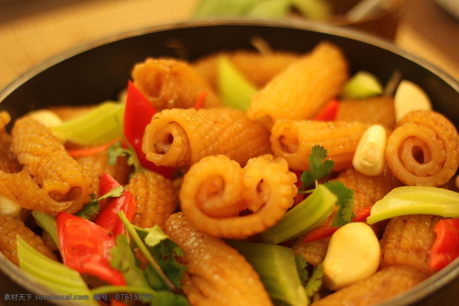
less depth (the red chili pepper slice at (138, 126) vs the celery stalk piece at (302, 216)) ... the celery stalk piece
the cooked squid roll at (203, 137) distance to camera ... 24 centimetres
range delta pixel (339, 71) minus the cilantro sprig at (333, 186) ... 8 centimetres
Euclidean the red chili pepper slice at (138, 126)–the cooked squid roll at (203, 137) ... 4 centimetres
depth reading for pixel (259, 78) ... 34 centimetres
pixel (382, 189) camera range ... 25 centimetres
depth at pixel (303, 101) ... 28 centimetres
